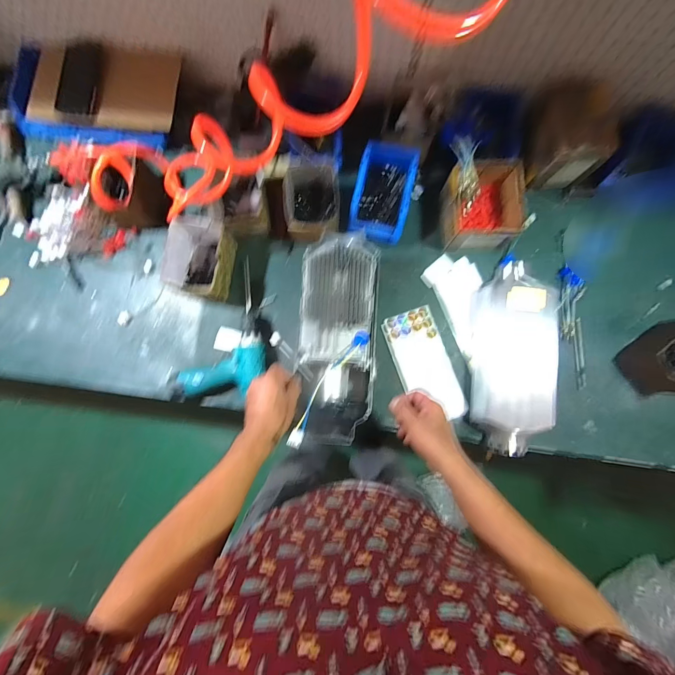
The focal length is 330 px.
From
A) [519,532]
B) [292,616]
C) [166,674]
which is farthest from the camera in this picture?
[519,532]

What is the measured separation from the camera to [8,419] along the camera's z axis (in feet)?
4.827

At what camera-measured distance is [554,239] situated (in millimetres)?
744

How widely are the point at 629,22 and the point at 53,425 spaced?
7.405 feet

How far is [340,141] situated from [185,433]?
138.3 centimetres

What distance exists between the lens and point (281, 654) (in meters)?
0.196

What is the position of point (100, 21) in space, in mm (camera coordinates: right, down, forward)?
(-489, -650, 670)

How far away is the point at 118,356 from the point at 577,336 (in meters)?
1.022

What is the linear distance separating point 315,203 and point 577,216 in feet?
1.969

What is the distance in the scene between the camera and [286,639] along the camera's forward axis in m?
0.206

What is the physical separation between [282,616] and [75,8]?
107.6 centimetres

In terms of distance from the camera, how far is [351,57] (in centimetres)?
65.9

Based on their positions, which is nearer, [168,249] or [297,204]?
[168,249]

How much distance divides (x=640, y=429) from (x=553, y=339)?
295 mm

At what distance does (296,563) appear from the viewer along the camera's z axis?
28.8cm

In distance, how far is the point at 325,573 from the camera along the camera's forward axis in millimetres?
271

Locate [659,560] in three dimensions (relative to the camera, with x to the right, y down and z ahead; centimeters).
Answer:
(127.4, 88.1, 128.6)

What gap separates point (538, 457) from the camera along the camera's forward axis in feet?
4.753

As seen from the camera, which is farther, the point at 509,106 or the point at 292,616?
the point at 509,106

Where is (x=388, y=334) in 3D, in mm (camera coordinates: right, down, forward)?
(114, -7, 720)

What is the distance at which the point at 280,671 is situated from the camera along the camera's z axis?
18.6 centimetres

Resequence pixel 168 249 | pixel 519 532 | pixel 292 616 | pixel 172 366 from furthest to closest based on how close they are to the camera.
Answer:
pixel 172 366 > pixel 168 249 > pixel 519 532 > pixel 292 616
